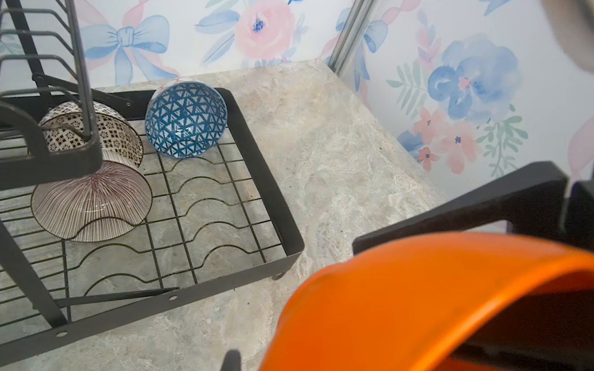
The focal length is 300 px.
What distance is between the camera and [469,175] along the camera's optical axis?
652 millimetres

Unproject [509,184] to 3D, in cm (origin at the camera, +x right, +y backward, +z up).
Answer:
(7.9, -12.6, 0.0)

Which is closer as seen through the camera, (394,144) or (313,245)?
(313,245)

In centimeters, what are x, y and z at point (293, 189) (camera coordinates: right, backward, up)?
(-1.0, -49.8, -0.7)

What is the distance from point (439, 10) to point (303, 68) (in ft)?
0.91

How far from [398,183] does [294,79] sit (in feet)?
1.00

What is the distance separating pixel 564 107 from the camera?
52.1cm

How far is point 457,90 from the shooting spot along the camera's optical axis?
629 mm

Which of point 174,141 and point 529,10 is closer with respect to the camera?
point 174,141

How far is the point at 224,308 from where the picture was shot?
0.35 m

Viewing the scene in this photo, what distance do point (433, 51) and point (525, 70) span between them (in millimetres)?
158

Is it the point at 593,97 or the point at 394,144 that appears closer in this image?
the point at 593,97

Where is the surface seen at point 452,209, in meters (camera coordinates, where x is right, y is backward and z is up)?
(0.061, -0.130, -0.009)

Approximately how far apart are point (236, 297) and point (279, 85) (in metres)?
0.44

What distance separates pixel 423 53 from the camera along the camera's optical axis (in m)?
0.66

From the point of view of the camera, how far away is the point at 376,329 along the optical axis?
56mm

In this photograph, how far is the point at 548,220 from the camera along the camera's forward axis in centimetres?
12.2

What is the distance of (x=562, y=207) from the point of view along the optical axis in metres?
0.12

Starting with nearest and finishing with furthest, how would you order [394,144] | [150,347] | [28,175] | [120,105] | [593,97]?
1. [28,175]
2. [150,347]
3. [120,105]
4. [593,97]
5. [394,144]

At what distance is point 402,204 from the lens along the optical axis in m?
0.57

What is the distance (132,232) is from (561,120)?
65.2 cm

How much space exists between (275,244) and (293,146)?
8.22 inches

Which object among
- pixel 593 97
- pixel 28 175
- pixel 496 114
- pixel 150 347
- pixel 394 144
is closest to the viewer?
pixel 28 175
